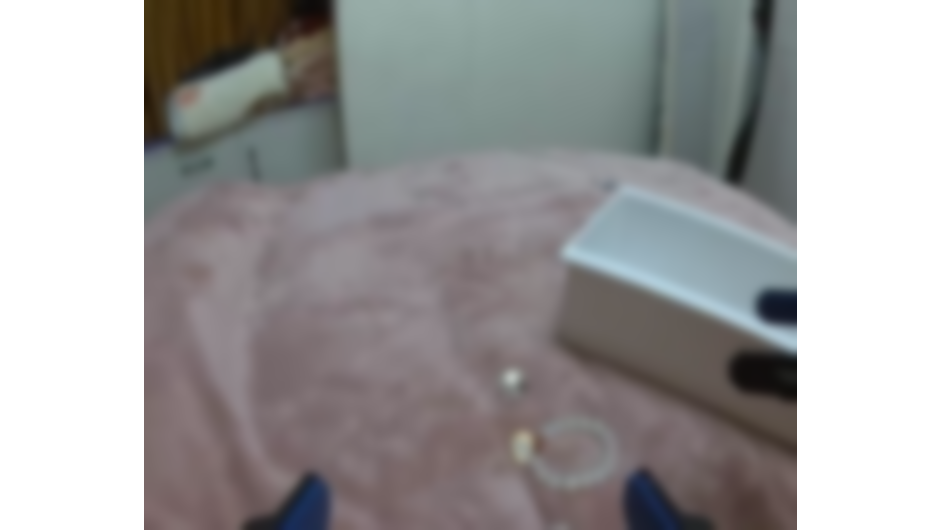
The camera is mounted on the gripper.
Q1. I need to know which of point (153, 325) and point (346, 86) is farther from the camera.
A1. point (346, 86)

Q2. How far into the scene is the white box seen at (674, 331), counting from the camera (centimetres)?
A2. approximately 29.1 centimetres

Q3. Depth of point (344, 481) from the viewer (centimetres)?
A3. approximately 21.6 centimetres

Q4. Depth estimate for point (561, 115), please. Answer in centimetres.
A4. approximately 144.3 centimetres

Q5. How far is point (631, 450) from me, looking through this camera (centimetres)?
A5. approximately 26.3 centimetres

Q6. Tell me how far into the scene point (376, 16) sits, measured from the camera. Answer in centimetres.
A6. approximately 103.5 centimetres

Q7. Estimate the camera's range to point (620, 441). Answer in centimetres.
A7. approximately 26.9 centimetres

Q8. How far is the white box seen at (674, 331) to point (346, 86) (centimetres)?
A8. approximately 112.0 centimetres

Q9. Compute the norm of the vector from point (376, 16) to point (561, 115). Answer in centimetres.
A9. approximately 72.7 centimetres

